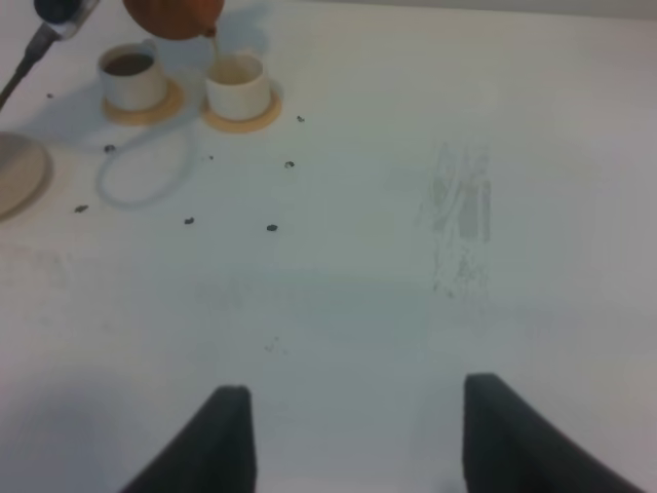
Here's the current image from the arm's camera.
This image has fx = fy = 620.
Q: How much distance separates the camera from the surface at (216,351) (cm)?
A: 40.4 cm
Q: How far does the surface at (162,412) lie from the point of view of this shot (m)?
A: 0.378 m
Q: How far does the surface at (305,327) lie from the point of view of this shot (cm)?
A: 41.5 cm
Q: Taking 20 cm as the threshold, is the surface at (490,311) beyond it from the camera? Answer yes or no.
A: Yes
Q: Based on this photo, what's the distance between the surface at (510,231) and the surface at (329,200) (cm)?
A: 14.1 cm
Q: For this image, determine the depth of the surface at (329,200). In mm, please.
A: 493 mm
